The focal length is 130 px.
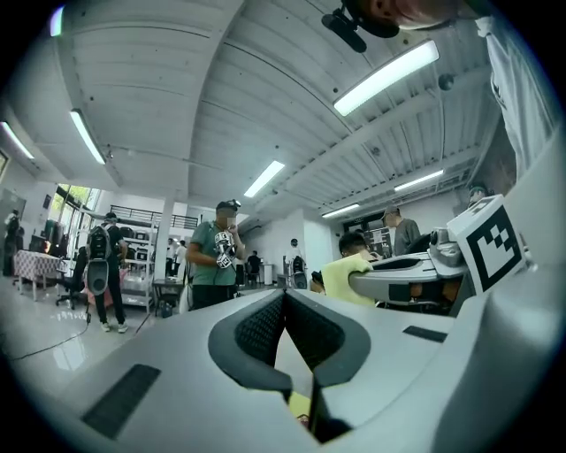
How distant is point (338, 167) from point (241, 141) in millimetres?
2016

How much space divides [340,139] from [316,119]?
59.5 cm

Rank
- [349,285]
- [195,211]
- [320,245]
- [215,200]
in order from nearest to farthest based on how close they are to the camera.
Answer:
[349,285]
[215,200]
[320,245]
[195,211]

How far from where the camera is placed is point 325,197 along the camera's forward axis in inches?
160.69

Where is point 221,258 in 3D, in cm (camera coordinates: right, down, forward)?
(-46.6, 25.8, 94.3)

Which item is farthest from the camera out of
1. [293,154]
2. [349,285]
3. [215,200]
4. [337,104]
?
[215,200]

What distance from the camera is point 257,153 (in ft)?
7.398

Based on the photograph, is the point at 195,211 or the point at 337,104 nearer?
the point at 337,104

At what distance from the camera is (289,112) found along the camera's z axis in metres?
1.513

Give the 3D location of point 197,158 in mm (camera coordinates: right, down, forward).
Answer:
(-1652, -1270, 2181)

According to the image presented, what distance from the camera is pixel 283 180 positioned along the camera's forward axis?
10.229 ft

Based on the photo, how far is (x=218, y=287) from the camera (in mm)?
976

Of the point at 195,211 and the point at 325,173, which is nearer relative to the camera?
the point at 325,173

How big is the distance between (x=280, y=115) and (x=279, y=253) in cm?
425.5

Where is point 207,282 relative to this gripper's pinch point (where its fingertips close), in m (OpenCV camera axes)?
(-0.615, 0.412, 0.831)

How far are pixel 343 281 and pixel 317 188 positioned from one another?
11.855 feet

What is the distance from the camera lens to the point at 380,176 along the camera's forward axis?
9.463 ft

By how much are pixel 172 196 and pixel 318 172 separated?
12.457 feet

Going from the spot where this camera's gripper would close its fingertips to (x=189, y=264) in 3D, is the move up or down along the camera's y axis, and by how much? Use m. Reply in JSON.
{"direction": "down", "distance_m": 0.314}

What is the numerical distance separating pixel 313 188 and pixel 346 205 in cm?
138.5

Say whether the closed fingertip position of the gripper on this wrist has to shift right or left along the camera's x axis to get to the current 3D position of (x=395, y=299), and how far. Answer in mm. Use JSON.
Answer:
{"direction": "right", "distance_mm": 104}

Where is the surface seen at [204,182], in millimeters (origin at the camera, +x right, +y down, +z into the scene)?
(-1942, -1036, 2964)

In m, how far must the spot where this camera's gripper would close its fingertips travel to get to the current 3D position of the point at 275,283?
5.211

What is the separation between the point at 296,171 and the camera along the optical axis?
110.67 inches

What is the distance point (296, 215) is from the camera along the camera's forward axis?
15.117 feet

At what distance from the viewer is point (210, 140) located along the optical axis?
1.830 m

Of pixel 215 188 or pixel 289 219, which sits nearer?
pixel 215 188
